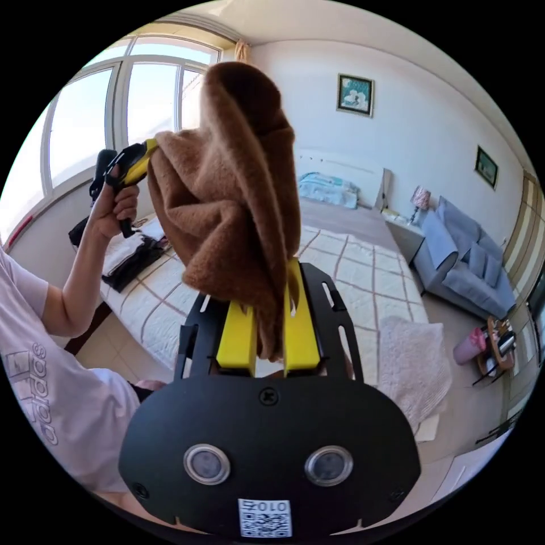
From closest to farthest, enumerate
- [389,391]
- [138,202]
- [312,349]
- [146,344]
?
[312,349]
[389,391]
[146,344]
[138,202]

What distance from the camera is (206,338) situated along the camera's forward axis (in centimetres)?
6.8

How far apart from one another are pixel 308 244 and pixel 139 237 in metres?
0.872

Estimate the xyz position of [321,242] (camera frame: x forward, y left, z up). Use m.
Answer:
(0.875, -0.281, 0.203)

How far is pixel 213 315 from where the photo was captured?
7.7 cm

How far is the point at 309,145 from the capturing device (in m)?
1.633

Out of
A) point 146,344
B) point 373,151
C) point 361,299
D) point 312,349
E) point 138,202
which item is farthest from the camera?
point 373,151

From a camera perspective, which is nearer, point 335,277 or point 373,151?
point 335,277

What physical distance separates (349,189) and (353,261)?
1366 millimetres

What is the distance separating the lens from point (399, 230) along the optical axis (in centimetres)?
150.9

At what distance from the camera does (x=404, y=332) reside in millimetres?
344

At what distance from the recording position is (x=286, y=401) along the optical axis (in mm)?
43

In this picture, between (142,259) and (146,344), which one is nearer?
(146,344)

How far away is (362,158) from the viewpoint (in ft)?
4.844

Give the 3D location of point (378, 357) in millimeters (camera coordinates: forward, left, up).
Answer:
(386, -326, -246)

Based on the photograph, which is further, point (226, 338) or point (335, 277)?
point (335, 277)

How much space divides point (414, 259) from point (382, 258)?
149.7 centimetres

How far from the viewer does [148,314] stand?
45.7cm

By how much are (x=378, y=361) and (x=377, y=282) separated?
393mm

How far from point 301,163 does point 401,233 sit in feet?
5.170

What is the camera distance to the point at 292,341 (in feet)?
0.221

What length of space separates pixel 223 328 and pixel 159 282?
2.174ft

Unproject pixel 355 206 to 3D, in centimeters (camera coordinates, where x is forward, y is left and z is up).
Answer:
(148.0, -89.6, 76.7)
